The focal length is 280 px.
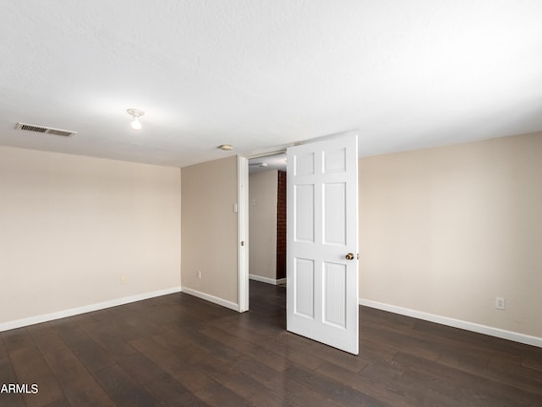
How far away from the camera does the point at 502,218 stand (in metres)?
3.06

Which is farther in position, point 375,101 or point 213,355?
point 213,355

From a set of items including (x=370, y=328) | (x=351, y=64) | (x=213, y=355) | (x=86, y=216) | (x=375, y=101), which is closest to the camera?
(x=351, y=64)

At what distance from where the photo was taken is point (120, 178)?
4487 mm

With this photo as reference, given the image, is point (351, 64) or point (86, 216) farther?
point (86, 216)

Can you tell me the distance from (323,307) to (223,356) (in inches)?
44.6

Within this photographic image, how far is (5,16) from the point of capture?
3.97 feet

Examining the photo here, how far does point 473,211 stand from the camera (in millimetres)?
3247

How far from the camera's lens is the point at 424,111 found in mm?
2291

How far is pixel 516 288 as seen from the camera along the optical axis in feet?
9.72

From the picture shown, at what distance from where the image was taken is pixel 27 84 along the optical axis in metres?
1.85

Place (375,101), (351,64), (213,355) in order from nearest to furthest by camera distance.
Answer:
(351,64) < (375,101) < (213,355)

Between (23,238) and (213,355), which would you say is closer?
(213,355)

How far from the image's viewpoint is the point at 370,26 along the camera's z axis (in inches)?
49.9

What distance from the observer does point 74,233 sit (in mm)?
4036

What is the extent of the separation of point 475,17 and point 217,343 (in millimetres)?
3299

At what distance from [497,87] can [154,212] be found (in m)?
4.71

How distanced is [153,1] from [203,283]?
4188 millimetres

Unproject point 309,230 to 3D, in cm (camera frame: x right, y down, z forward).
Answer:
(43, 30, 318)

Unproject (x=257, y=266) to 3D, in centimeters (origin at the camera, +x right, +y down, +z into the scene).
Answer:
(-28, 132, 592)

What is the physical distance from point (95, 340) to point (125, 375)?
3.15 ft

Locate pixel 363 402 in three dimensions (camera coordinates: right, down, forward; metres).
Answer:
(0.68, 1.46, 2.06)

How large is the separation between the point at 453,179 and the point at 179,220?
14.2 feet
